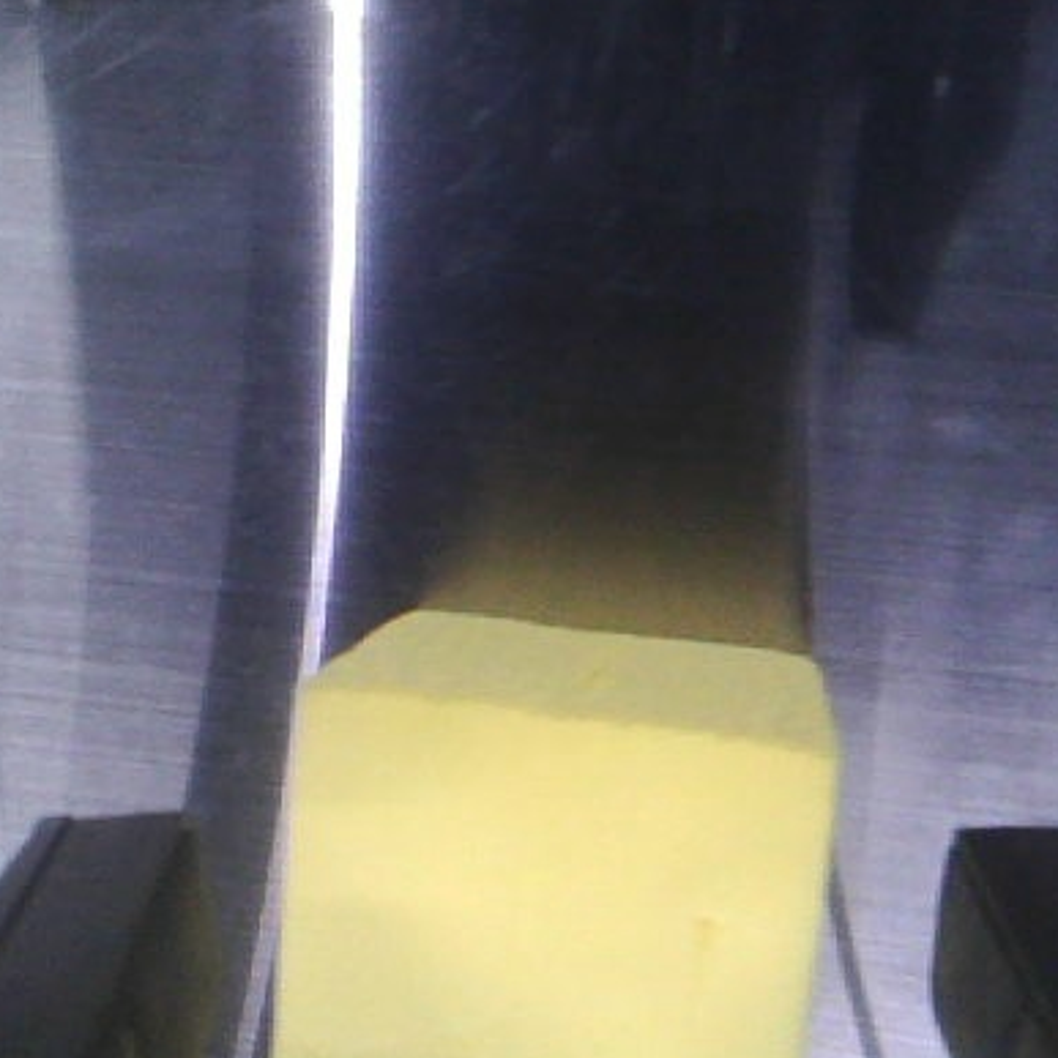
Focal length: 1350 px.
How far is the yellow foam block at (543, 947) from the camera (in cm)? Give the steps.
True span ≈ 5.4 cm
Endpoints: (286, 926), (811, 970)
Apparent span = √((811 - 286)² + (970 - 926)²) = 527 px
Depth = focal length × true span / apparent span = 1350 × 5.4 / 527 = 13.8 cm
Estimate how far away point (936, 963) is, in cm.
11.5
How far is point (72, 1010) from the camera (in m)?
0.085
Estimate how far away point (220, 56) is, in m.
0.190
